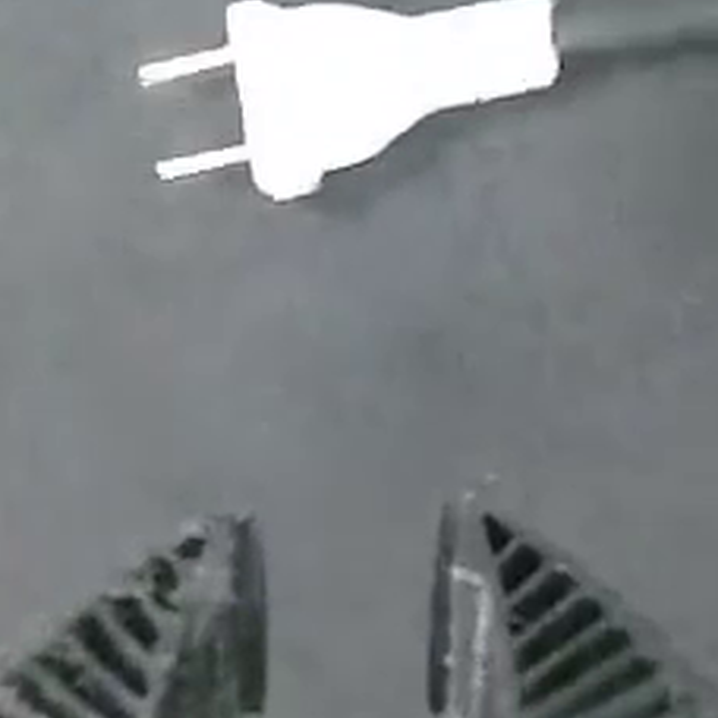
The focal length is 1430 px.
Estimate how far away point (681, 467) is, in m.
0.171
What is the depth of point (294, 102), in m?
0.181
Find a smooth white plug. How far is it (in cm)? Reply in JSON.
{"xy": [335, 77], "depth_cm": 17.7}
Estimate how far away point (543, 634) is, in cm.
11.0
